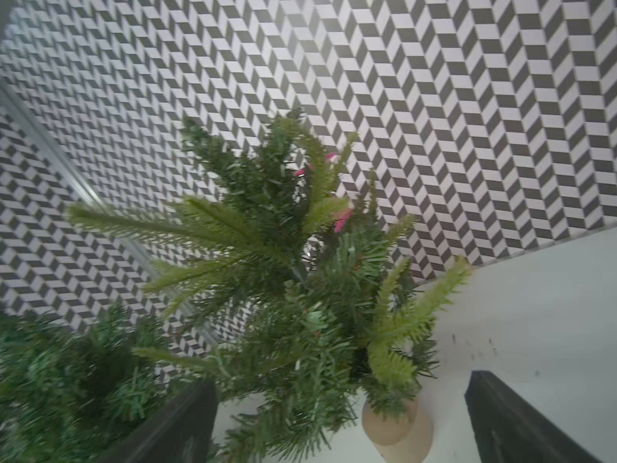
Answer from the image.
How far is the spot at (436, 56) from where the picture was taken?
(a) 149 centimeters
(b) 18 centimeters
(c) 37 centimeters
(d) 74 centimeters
c

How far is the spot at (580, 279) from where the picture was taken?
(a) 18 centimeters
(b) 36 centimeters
b

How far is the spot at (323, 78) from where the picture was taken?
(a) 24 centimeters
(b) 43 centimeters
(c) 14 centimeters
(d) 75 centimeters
b

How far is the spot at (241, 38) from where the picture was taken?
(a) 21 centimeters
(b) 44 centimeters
b

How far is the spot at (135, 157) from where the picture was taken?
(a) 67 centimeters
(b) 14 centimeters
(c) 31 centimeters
a

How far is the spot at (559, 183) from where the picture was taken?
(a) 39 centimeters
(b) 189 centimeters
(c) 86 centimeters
a

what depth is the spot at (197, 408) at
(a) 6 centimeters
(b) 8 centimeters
b

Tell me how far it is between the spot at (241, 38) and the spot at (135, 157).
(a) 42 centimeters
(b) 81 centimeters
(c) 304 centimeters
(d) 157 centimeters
a

